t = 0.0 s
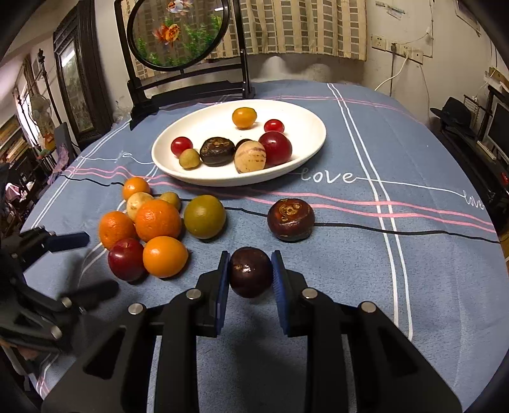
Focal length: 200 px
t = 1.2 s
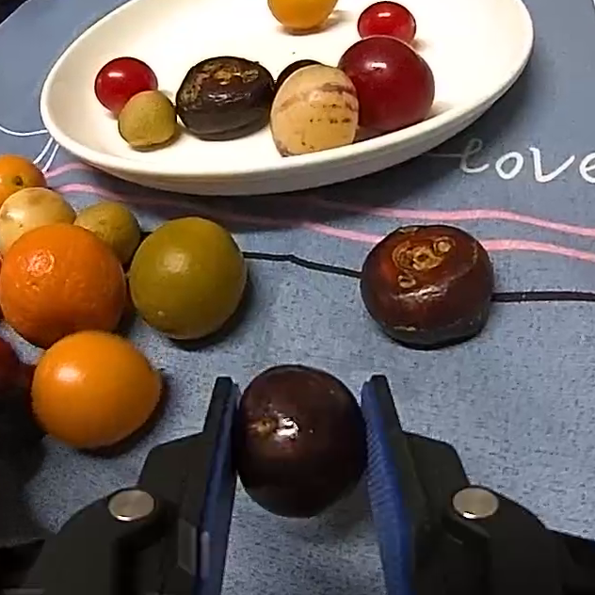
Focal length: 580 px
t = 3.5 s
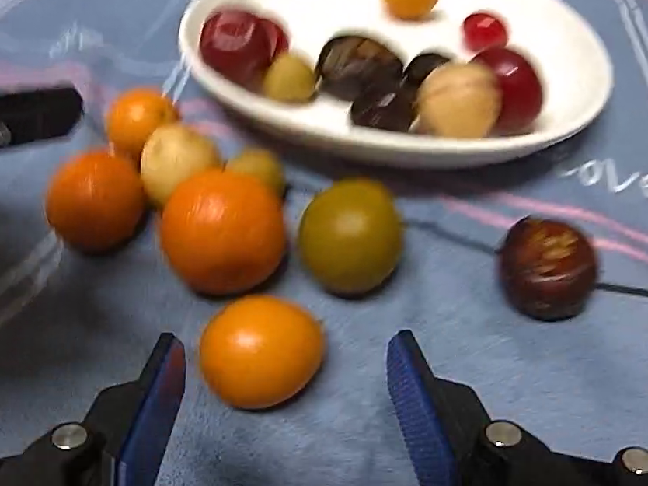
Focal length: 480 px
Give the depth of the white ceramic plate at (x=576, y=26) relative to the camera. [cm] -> 24.8 cm
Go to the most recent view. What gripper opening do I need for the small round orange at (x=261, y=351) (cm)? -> 3.6 cm
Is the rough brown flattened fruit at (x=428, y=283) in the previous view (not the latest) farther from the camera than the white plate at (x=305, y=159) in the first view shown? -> no
